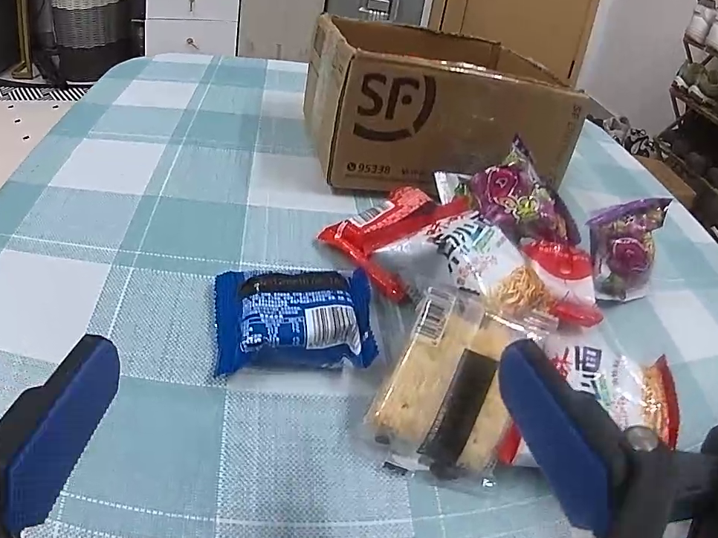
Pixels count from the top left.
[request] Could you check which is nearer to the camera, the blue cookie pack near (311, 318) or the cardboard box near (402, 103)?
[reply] the blue cookie pack
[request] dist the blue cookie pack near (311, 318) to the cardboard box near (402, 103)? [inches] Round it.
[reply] 8 inches
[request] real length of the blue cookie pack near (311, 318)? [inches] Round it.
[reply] 4 inches
